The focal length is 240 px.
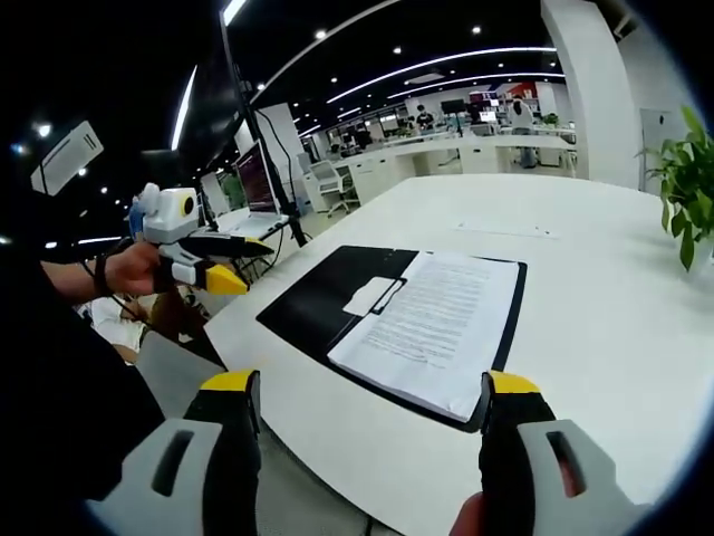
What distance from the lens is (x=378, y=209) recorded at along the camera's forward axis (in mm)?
869

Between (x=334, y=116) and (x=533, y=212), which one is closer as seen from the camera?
(x=533, y=212)

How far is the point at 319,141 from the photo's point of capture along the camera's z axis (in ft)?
16.587

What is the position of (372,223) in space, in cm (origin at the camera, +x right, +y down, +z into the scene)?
(2.0, -16.3, 76.0)

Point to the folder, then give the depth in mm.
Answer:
(324,297), 483 mm

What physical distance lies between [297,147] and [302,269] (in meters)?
4.528

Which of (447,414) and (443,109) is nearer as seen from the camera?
(447,414)

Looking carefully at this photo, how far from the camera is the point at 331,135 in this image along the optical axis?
16.819ft

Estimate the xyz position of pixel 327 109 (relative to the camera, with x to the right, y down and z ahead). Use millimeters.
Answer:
(-943, -4021, 4738)

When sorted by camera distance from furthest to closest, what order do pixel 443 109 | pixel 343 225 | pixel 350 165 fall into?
pixel 443 109, pixel 350 165, pixel 343 225

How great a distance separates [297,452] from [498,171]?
249.2 centimetres

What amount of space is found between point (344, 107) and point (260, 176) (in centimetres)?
566.2

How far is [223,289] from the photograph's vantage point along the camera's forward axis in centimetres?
21.5

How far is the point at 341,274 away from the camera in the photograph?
54.2cm

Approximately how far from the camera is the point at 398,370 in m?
0.276

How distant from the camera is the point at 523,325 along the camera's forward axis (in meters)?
0.272

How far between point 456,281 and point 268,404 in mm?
361

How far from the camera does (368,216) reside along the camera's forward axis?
0.839 meters
